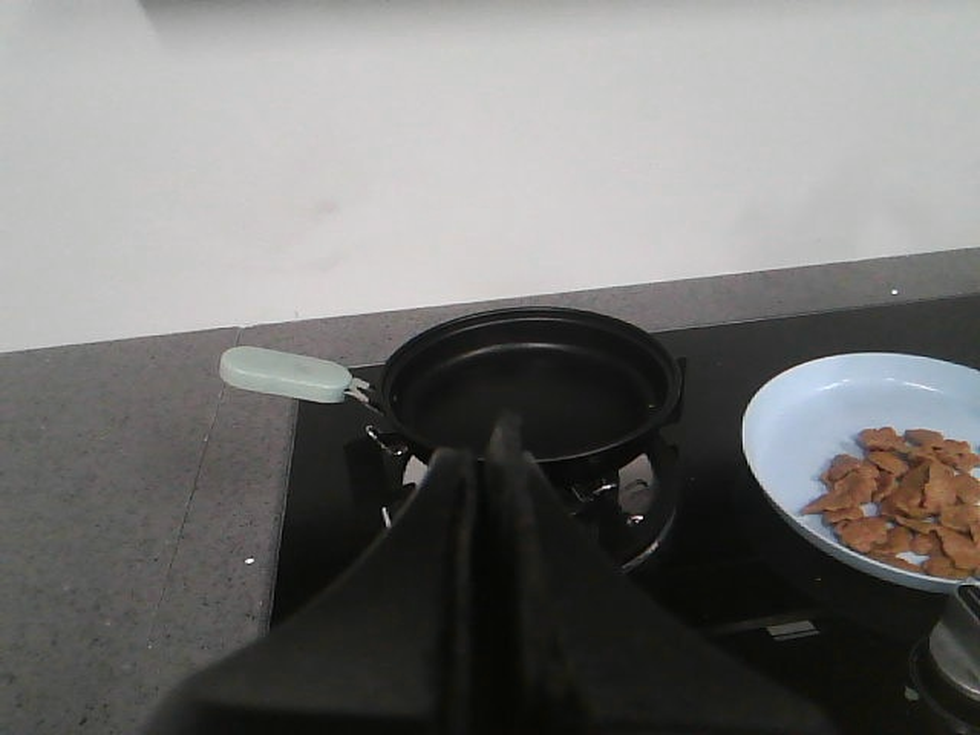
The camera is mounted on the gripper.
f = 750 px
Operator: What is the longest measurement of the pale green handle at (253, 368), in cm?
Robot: 6.4 centimeters.
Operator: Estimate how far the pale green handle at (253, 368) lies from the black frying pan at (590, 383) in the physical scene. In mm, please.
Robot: 193 millimeters.
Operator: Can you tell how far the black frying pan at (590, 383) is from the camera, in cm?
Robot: 45.0 centimeters.
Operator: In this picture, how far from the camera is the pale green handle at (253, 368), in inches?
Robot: 14.9 inches.
